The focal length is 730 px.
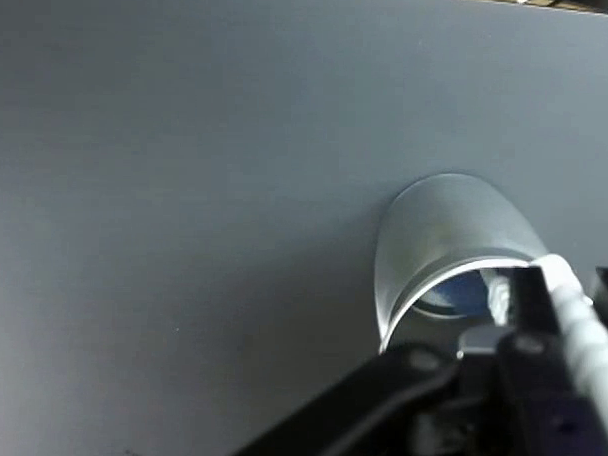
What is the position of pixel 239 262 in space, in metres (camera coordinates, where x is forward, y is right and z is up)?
(0.495, -0.040, -0.023)

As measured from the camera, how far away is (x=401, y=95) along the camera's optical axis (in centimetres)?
46.2

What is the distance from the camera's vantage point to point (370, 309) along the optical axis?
48.9 centimetres

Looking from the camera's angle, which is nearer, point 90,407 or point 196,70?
point 196,70

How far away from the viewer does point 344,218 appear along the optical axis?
481 mm

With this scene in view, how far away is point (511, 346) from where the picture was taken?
124 mm

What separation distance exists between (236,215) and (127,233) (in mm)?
71

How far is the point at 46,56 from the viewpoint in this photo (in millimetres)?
486

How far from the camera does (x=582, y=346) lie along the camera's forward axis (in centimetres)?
13.2

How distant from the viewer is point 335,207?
1.576 ft

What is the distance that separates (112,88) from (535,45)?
26.5 cm

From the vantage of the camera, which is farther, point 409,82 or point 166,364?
point 166,364

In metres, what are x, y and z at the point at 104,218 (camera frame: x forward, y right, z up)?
(0.500, -0.124, 0.006)

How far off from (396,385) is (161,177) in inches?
15.58

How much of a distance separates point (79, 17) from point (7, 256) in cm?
15.9

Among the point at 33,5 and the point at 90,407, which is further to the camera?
the point at 90,407

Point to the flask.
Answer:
(450, 215)

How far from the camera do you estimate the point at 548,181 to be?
46.0 cm
